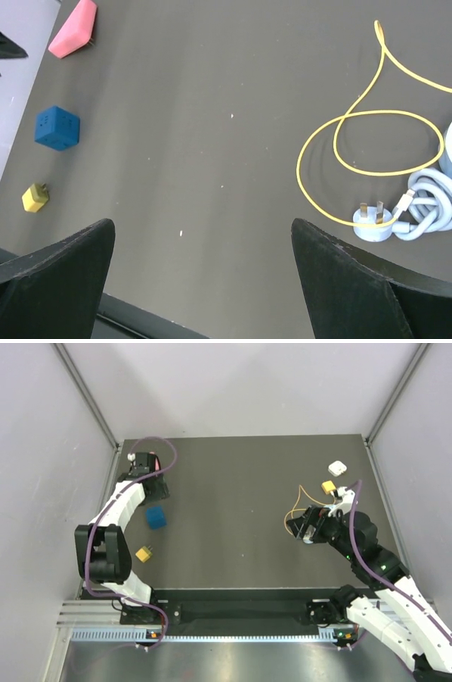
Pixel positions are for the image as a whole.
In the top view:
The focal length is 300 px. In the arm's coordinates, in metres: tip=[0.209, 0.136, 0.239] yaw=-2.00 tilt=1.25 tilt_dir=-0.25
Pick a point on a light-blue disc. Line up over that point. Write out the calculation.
Light-blue disc: pixel (373, 221)
Spot straight below the gripper: (298, 259)
Gap right in the picture ~ 0.082 m
Gap up in the picture ~ 0.032 m
Picture right, in the arm's axes = (cos(yaw), sin(yaw)) = (cos(-2.00), sin(-2.00)) = (-0.416, -0.909)
Picture up, in the arm's axes = (-sin(yaw), cos(yaw)) = (0.909, -0.416)
Move = gap right * picture right + gap up * picture up = 0.082 * (-0.416, -0.909) + 0.032 * (0.909, -0.416) = (-0.005, -0.088) m
New position = tip + move = (0.209, 0.136) + (-0.005, -0.088) = (0.204, 0.048) m
Distance to move = sqrt((-0.005)**2 + (-0.088)**2) = 0.088 m
Lined up before the move (within 0.02 m)? 0.088 >= 0.02, so no
